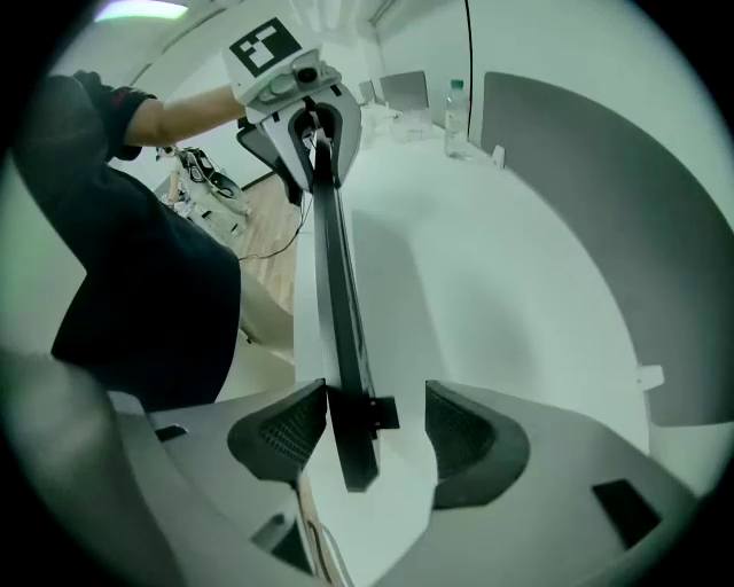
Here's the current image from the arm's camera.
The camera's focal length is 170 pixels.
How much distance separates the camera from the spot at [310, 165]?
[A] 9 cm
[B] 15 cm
[B] 15 cm
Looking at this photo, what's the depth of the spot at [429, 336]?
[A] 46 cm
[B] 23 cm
[B] 23 cm
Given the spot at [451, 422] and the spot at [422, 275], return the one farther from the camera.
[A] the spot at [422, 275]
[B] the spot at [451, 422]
[A] the spot at [422, 275]
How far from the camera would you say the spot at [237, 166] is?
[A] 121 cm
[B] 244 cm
[B] 244 cm
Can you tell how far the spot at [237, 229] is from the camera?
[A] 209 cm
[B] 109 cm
[A] 209 cm
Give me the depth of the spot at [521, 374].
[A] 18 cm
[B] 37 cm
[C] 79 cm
[A] 18 cm
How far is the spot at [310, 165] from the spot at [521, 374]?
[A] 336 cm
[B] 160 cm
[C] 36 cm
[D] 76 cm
[C] 36 cm
